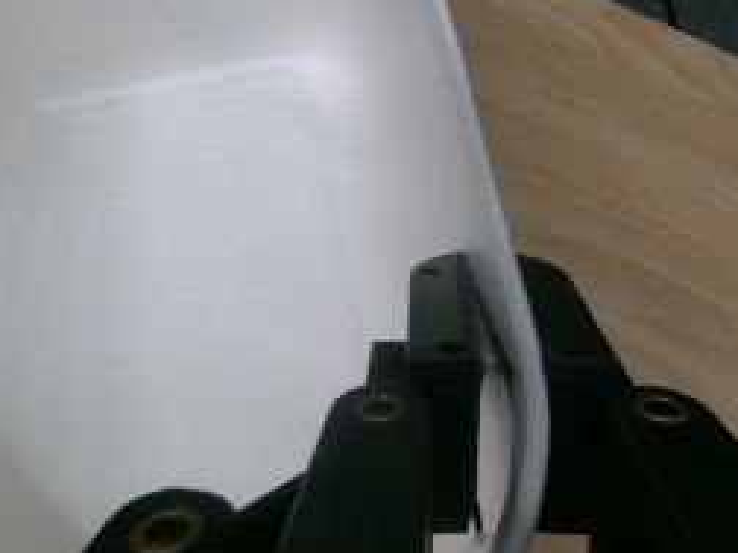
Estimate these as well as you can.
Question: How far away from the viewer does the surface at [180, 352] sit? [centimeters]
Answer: 22.9

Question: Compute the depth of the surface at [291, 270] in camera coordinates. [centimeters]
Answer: 23.3

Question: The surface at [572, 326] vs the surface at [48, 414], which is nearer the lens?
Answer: surface at [572, 326]

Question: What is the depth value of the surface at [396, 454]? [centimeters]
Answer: 6.3

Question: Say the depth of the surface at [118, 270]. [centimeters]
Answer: 24.5

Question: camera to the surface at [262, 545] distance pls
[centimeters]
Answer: 6.4

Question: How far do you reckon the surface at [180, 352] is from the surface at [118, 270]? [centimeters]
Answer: 4.3

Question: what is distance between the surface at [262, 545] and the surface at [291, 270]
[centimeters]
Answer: 17.2

